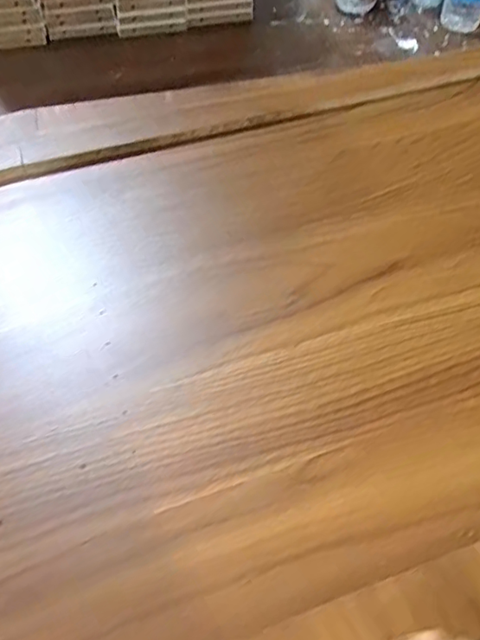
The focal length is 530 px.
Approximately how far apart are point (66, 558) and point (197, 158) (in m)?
0.390

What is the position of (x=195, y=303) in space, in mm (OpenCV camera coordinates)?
(-38, -15, 452)

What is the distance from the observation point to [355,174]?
53.7 cm

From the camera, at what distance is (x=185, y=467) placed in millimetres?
379

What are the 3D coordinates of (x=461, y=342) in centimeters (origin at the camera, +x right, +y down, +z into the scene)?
(17.9, 1.7, 43.2)

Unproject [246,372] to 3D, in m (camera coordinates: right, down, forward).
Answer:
(0.005, 0.041, 0.419)

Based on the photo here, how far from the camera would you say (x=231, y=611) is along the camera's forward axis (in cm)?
32.6

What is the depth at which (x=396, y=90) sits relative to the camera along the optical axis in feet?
2.025

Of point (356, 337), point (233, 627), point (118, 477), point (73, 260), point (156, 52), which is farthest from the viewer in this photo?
point (156, 52)

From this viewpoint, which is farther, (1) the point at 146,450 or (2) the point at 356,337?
(2) the point at 356,337

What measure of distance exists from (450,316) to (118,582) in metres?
0.320

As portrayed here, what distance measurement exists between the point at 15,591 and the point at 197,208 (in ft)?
1.129

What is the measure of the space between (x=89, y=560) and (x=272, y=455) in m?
0.137

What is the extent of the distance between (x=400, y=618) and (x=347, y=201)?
0.352 meters

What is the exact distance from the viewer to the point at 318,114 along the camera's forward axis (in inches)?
23.36

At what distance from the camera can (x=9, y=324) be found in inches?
17.43

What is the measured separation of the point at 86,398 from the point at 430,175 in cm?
39.8

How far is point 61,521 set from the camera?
1.178 ft

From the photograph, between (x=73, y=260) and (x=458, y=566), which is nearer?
(x=458, y=566)

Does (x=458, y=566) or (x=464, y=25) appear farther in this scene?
(x=464, y=25)

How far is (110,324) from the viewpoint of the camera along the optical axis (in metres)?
0.447

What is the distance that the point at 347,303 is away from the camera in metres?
0.454

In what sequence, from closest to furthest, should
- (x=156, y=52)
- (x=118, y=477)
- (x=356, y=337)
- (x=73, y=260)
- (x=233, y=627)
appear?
(x=233, y=627), (x=118, y=477), (x=356, y=337), (x=73, y=260), (x=156, y=52)
